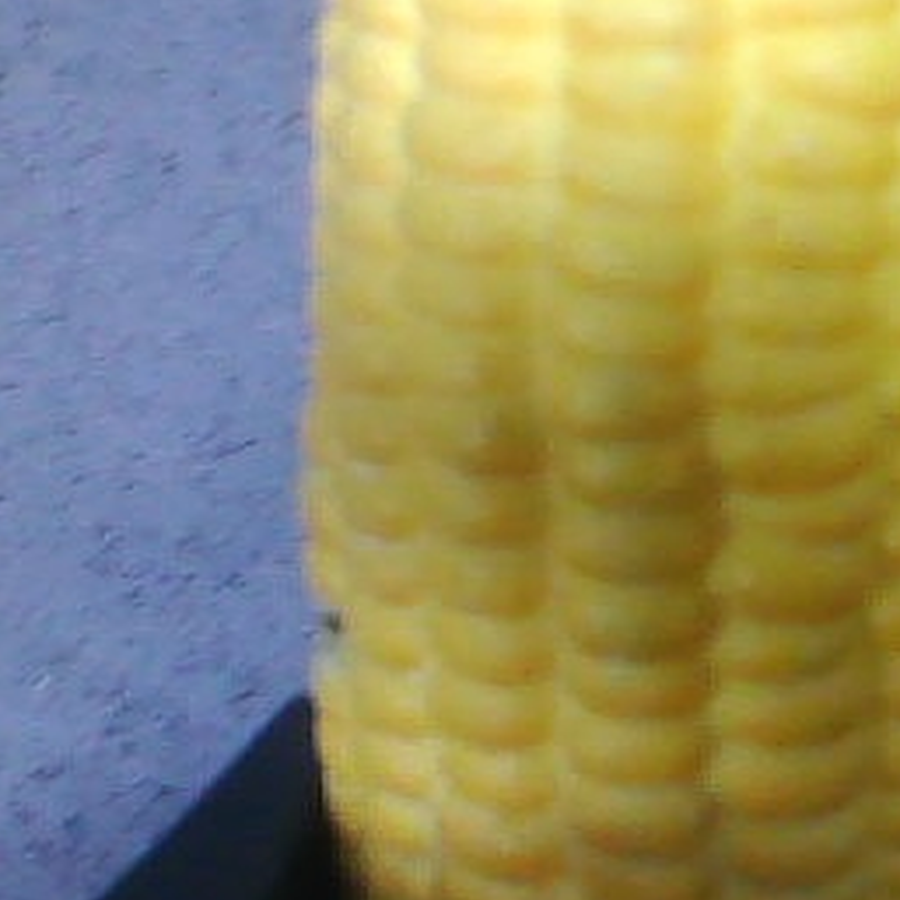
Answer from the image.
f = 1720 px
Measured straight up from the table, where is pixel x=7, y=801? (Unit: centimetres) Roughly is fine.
0 cm
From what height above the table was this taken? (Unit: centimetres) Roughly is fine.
35 cm
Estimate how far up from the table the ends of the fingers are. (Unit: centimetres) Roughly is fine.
23 cm
